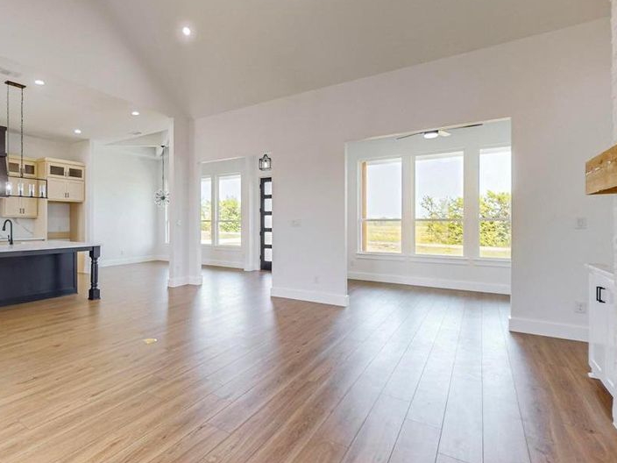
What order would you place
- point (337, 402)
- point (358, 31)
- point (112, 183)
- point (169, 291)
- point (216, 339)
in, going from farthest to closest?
point (112, 183) → point (169, 291) → point (358, 31) → point (216, 339) → point (337, 402)

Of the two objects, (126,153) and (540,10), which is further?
(126,153)

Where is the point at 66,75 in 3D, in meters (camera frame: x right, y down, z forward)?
(-3.31, -2.12, 4.21)

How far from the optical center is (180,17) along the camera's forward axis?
438cm

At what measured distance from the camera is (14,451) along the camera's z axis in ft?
5.53

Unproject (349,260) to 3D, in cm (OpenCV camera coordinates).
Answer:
(83, 62, 740)

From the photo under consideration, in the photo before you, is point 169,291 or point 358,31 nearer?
point 358,31

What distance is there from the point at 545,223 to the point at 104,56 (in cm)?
614

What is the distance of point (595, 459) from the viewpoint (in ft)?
6.38

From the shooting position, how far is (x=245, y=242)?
8.63 metres

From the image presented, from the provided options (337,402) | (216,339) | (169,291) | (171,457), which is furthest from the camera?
(169,291)

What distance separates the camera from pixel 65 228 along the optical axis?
8.14 meters

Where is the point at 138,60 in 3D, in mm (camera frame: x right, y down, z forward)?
(-2767, -2756, 5098)

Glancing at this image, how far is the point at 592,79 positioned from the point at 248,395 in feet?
14.6

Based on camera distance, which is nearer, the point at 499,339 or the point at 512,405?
the point at 512,405

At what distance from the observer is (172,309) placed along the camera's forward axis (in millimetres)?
4579

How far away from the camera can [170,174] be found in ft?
20.3

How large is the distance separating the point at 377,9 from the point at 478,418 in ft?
13.2

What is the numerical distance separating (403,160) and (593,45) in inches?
132

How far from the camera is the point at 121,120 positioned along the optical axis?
249 inches

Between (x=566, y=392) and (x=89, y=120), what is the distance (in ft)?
26.1

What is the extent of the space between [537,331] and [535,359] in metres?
0.84

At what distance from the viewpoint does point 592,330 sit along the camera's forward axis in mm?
2916
